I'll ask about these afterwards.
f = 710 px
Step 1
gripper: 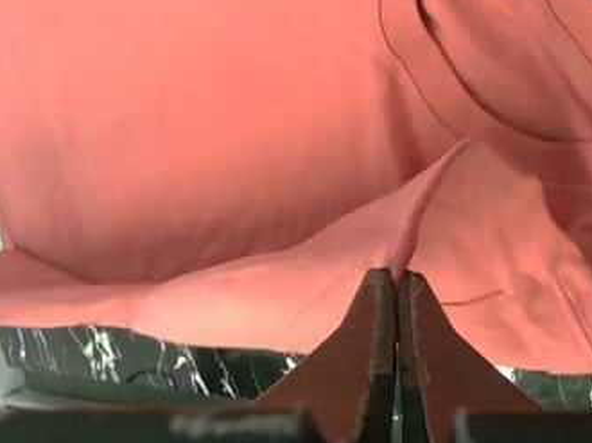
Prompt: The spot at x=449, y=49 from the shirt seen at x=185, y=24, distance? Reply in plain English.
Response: Just about 189mm.

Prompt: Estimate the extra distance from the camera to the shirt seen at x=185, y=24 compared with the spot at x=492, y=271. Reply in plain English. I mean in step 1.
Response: The shirt seen at x=185, y=24 is farther by 143mm.

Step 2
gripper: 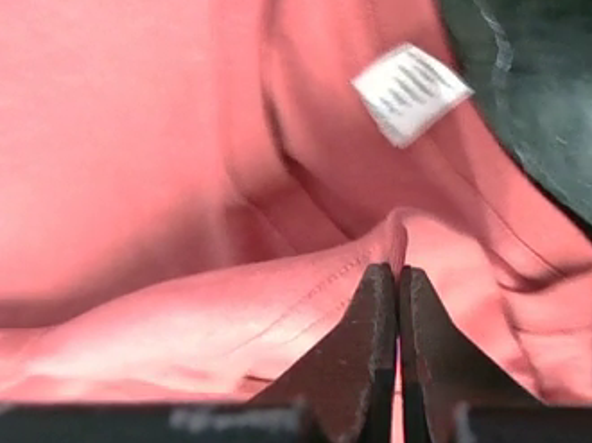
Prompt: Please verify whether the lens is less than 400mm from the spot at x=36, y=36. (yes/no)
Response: Yes

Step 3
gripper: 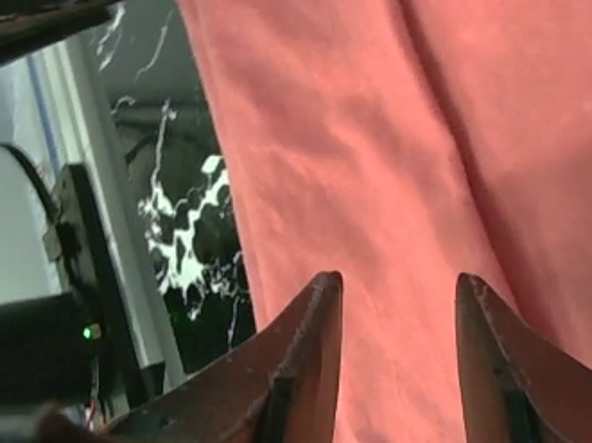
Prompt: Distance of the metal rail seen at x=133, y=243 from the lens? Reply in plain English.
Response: I'd say 374mm.

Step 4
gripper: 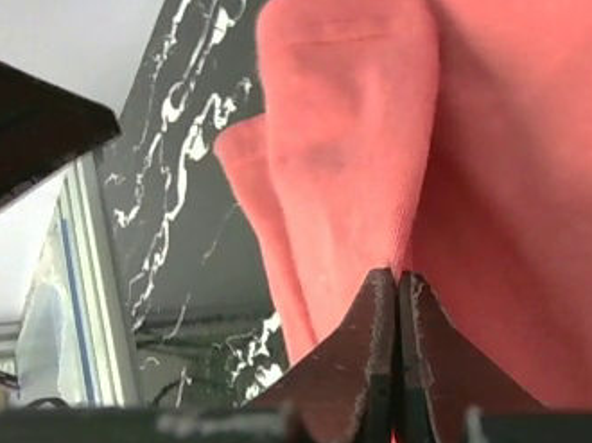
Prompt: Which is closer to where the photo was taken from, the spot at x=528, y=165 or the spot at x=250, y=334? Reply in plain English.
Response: The spot at x=528, y=165 sits closer.

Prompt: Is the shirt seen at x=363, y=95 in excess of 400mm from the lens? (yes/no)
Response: No

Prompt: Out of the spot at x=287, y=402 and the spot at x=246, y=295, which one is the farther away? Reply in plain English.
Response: It would be the spot at x=246, y=295.

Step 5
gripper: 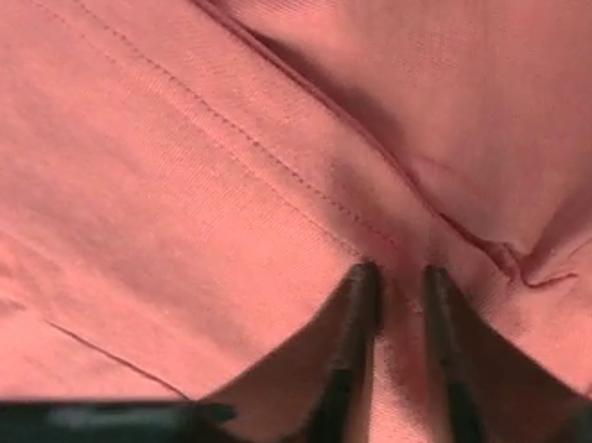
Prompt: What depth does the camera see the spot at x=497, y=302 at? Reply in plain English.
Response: Around 155mm.

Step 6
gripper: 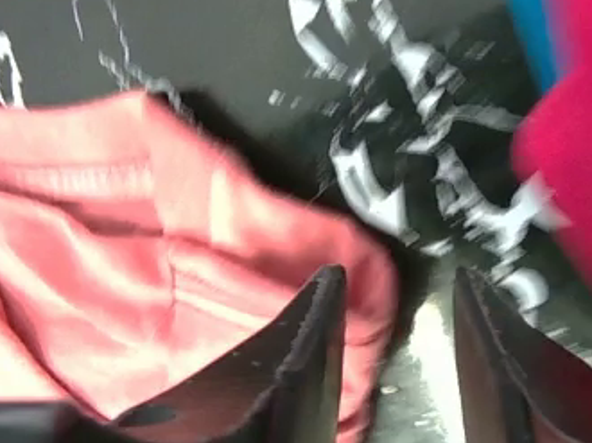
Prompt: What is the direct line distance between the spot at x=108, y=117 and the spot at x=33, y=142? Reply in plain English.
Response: Somewhere around 31mm.

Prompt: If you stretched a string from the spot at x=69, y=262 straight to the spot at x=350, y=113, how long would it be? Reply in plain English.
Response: ~100mm

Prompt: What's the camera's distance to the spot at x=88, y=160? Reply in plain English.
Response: It's about 213mm away.

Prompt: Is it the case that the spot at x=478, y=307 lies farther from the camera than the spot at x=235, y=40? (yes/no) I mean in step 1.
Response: No

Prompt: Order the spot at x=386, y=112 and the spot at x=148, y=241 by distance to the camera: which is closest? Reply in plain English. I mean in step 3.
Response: The closer one is the spot at x=386, y=112.

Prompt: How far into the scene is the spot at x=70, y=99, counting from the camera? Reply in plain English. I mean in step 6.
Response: Around 219mm.

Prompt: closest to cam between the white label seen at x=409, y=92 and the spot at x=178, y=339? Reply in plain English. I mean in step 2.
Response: Pretty sure it's the white label seen at x=409, y=92.

